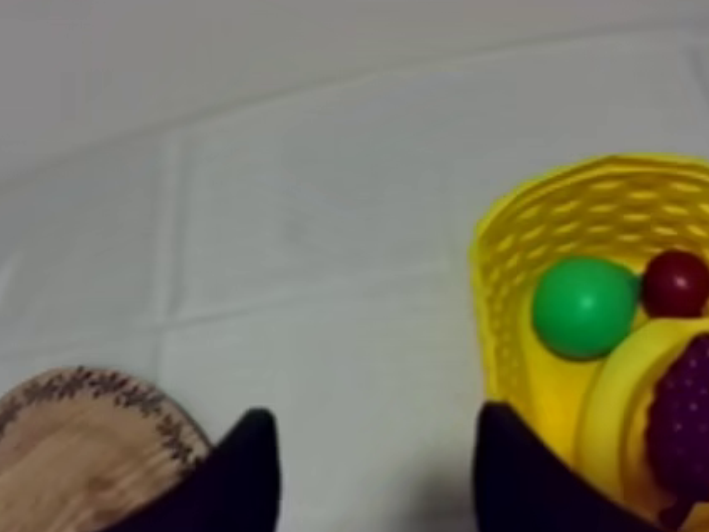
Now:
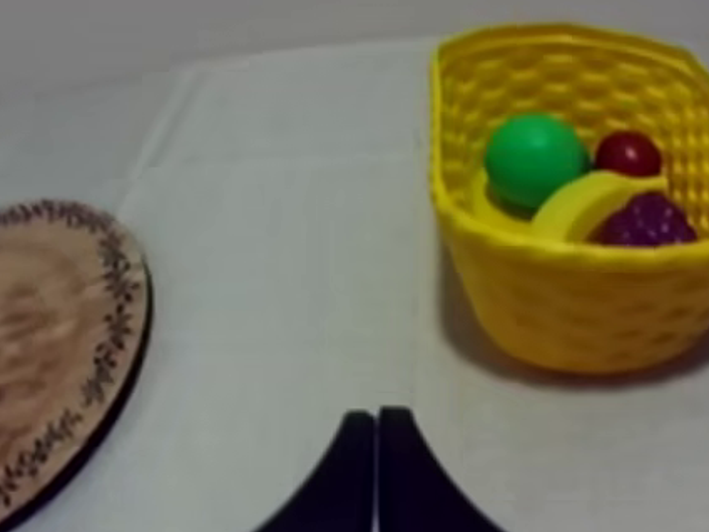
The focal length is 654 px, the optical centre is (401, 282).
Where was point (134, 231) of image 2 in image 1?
[184, 404]
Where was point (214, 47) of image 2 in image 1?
[195, 107]
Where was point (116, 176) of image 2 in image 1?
[141, 319]
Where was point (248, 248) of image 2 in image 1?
[307, 420]
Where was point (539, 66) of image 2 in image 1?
[582, 196]
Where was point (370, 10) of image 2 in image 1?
[362, 43]
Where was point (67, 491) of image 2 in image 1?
out of view
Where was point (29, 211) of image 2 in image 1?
[69, 383]
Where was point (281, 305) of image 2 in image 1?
[357, 490]
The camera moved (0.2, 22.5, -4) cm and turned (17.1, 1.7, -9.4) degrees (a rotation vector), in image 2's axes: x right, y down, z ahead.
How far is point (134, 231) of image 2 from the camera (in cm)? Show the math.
Same point in image 1: (184, 404)
Lens distortion: too large to triangulate
Estimated depth ≈ 44.7 cm
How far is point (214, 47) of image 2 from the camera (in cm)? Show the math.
Same point in image 1: (195, 107)
Lens distortion: too large to triangulate
Estimated depth ≈ 62.7 cm
